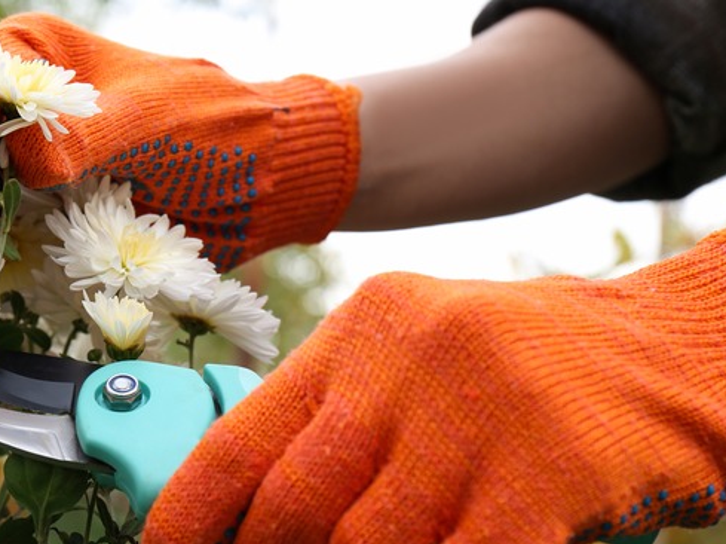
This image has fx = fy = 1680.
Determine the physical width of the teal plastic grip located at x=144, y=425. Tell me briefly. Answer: Just about 4.2 centimeters.
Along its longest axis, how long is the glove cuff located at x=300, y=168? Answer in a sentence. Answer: My estimate is 9.0 centimeters.
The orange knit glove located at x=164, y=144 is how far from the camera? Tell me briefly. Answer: 65.7 centimeters or so.
